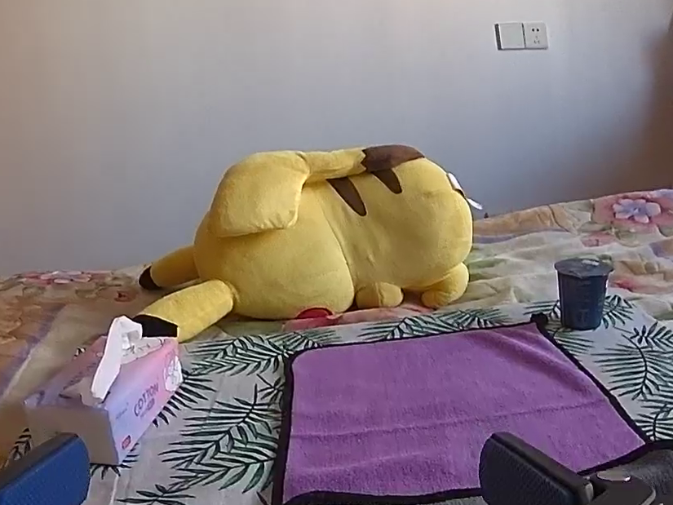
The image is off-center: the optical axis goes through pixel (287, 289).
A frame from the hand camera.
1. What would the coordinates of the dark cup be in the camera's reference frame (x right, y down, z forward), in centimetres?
(30.9, -2.4, 58.7)
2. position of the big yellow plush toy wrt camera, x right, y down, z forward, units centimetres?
(9.9, -9.1, 78.3)
